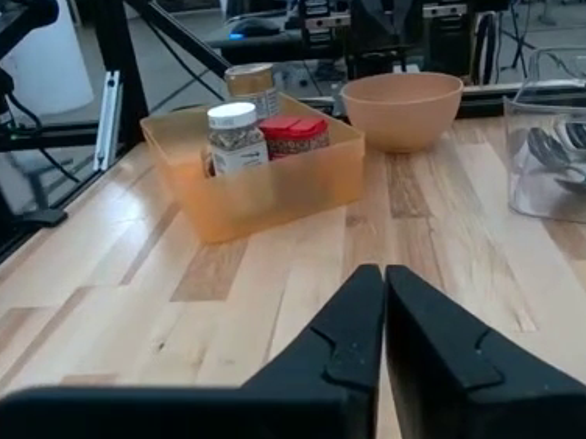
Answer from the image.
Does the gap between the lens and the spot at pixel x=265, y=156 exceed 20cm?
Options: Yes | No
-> Yes
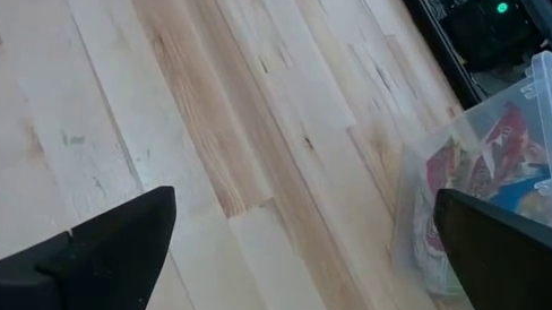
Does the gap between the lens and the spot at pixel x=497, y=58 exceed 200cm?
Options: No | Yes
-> Yes
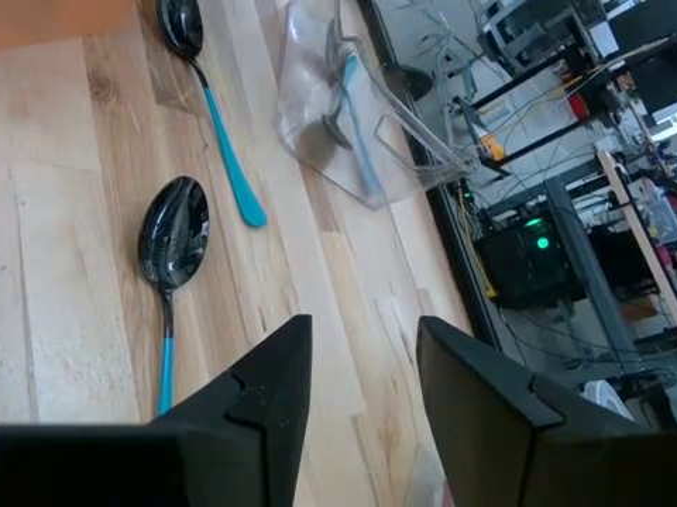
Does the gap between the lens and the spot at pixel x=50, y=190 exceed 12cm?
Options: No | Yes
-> Yes
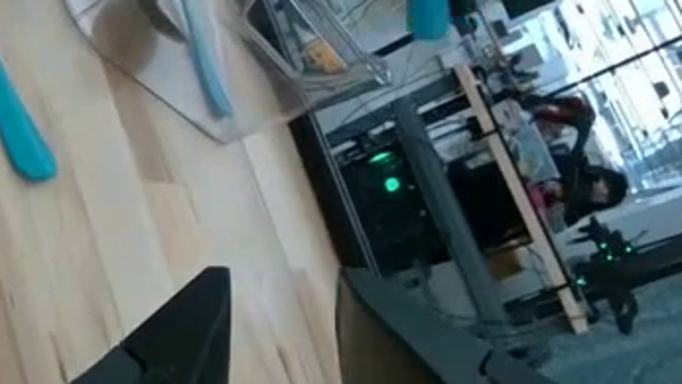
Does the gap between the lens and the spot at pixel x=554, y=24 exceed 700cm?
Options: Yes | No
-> No
